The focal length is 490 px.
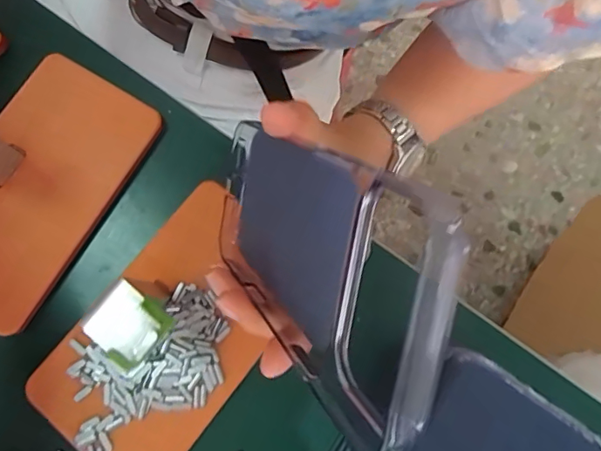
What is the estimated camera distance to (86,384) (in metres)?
0.300

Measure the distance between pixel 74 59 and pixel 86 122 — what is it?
1.92 inches

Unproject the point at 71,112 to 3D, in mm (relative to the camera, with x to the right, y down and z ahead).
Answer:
(-162, -79, 320)

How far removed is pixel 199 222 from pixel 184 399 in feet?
0.350

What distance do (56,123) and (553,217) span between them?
1.109 m

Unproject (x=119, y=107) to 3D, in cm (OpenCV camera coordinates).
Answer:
(-12.8, -8.3, 32.4)

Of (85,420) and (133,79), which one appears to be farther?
(133,79)

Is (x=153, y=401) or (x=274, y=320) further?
(x=153, y=401)

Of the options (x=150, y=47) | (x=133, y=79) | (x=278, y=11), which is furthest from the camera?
(x=150, y=47)

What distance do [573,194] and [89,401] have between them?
115.0cm

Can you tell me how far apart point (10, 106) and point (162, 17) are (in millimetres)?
151

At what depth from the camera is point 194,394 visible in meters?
0.309

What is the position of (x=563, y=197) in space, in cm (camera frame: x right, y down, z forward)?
(56.2, -7.3, 118.0)

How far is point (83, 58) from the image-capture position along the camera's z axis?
12.78 inches

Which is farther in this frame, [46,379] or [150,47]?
[150,47]

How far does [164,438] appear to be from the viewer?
304 millimetres

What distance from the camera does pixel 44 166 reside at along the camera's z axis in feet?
1.027

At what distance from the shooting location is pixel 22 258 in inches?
11.97

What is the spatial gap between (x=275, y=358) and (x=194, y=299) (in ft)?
0.365

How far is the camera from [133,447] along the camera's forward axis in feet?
0.983

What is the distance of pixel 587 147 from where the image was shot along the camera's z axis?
1.207 m

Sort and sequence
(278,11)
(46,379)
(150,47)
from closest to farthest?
(278,11) → (46,379) → (150,47)

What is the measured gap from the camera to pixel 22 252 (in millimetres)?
305
